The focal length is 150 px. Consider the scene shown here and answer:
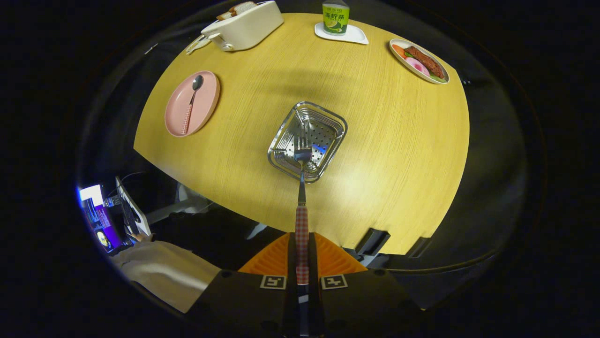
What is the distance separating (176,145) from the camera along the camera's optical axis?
30.7 cm

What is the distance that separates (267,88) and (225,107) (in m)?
0.109

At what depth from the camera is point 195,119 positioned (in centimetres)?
28.8

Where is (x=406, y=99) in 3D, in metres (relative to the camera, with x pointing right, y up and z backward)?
(0.219, 0.188, -0.237)

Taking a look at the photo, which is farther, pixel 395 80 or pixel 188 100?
pixel 188 100

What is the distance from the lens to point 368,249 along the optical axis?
0.292m

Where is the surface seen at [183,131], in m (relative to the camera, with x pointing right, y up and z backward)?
(-0.312, 0.131, -0.292)

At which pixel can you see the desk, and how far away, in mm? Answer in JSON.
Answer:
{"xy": [375, 155], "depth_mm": 269}

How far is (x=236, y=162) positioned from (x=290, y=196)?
0.140 metres

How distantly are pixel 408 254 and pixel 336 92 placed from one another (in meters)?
0.488

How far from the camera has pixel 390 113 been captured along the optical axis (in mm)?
249

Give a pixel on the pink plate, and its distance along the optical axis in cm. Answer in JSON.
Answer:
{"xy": [206, 103], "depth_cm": 27.7}

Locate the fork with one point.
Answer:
(302,197)

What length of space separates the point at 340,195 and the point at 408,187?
15.1cm

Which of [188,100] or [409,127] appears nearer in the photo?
[409,127]

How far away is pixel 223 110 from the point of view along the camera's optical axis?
11.25 inches

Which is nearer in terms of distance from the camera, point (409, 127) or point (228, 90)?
point (409, 127)

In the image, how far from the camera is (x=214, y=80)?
25.0 cm

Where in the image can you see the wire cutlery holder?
(307,141)

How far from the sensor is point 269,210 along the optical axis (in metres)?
0.309

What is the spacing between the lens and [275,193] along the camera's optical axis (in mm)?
302
